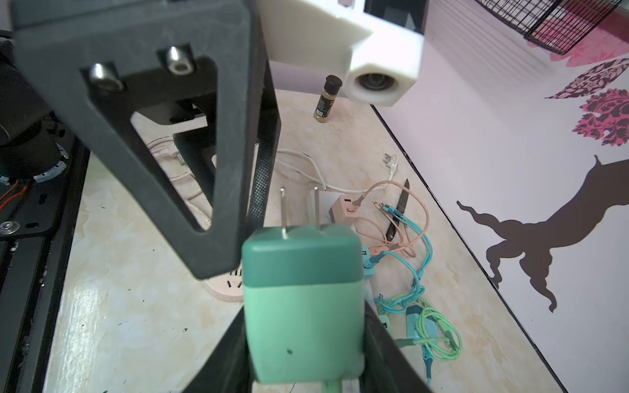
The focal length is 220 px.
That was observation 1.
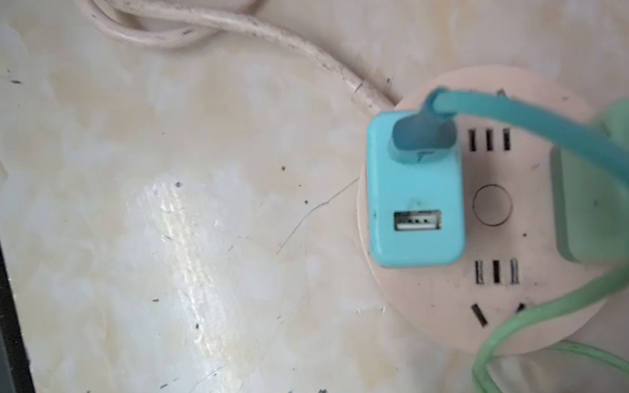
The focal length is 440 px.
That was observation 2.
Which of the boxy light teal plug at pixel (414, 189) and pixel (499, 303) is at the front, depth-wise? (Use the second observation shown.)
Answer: boxy light teal plug at pixel (414, 189)
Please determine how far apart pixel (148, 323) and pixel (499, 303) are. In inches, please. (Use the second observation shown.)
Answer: 5.8
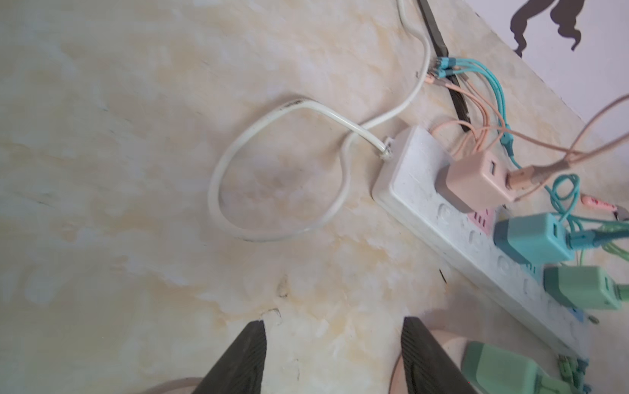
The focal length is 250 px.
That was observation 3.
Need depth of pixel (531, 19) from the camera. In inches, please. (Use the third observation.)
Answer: 16.1
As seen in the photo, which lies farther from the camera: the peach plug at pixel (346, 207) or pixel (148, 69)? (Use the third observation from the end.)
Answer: peach plug at pixel (346, 207)
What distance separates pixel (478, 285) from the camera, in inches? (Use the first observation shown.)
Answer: 18.4
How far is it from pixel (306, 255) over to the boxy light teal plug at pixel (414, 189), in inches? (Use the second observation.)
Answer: 3.4
